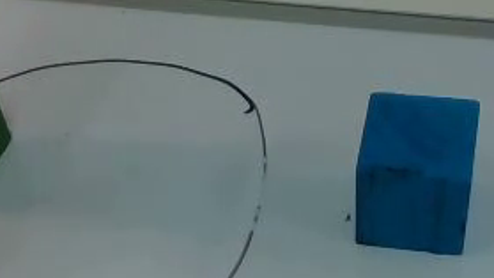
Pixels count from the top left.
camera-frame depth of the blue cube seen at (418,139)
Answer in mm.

452 mm

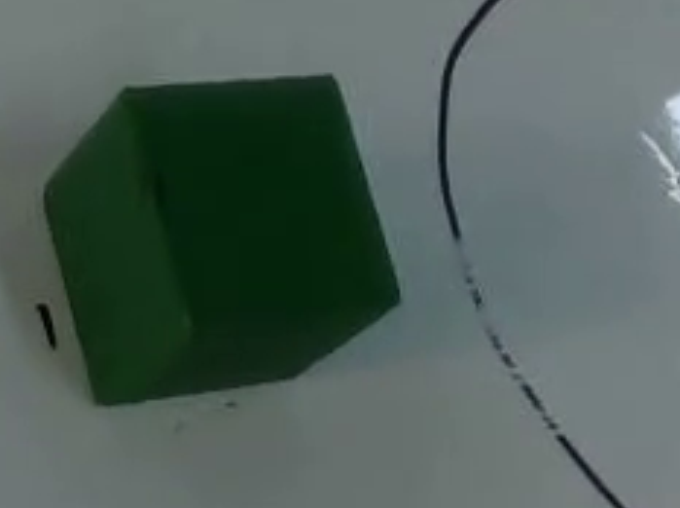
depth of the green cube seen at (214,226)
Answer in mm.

342 mm

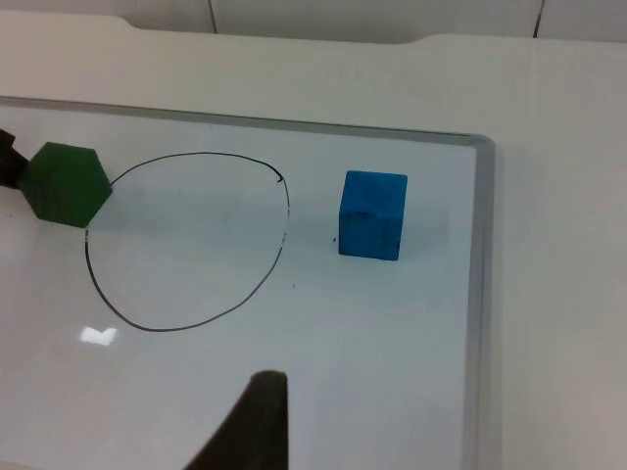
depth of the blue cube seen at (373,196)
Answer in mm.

452 mm

